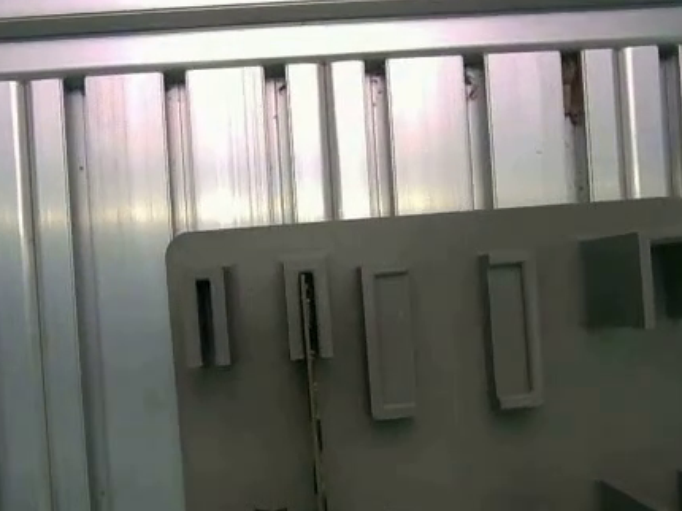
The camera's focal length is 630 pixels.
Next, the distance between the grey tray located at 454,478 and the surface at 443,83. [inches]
6.1 in.
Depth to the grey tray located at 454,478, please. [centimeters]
24.1 cm.
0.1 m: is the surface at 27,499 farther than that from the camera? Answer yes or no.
Yes.
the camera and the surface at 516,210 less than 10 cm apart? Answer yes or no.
No.
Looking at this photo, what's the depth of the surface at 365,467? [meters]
0.238 m.
